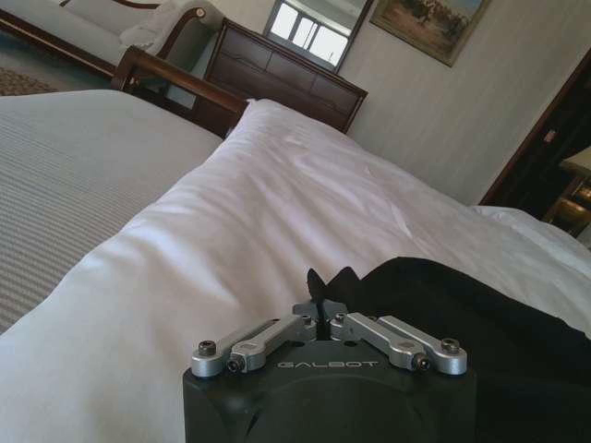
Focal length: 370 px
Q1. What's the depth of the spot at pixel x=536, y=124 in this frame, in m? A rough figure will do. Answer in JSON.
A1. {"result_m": 3.20}

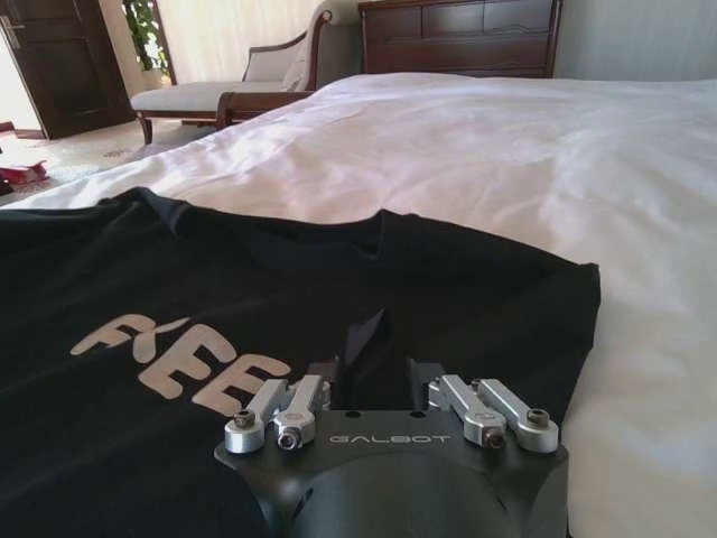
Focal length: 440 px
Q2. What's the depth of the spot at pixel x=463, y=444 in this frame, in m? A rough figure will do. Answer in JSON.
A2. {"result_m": 0.12}

